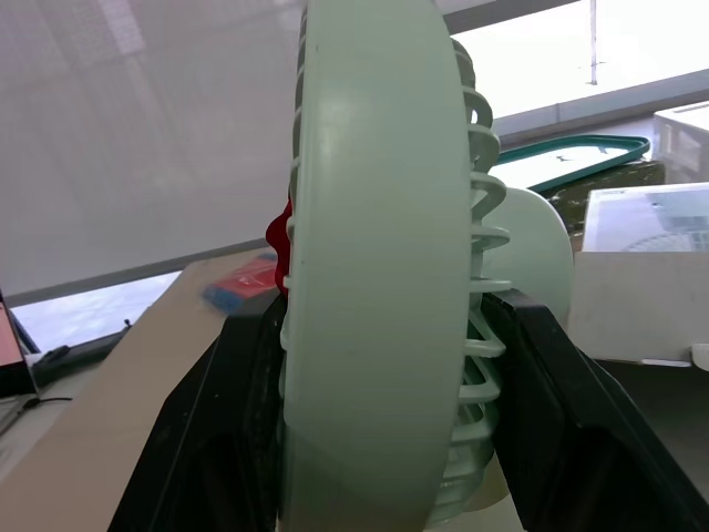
Going straight from pixel (310, 22) to the fan at (377, 277) covers 4.2 centimetres.
Going straight from pixel (64, 84) to pixel (157, 172) covers 19.4 centimetres.
Going straight from pixel (579, 181) to pixel (548, 211) covers 42.5 centimetres.
Going straight from pixel (137, 170) to pixel (675, 213) covers 77.0 centimetres.
The estimated depth of pixel (675, 213) from the camera is 34.0 centimetres.
Depth comparison of the fan at (377, 277) and pixel (64, 84): the farther is pixel (64, 84).
The image puts pixel (157, 172) at a depth of 75.7 centimetres.
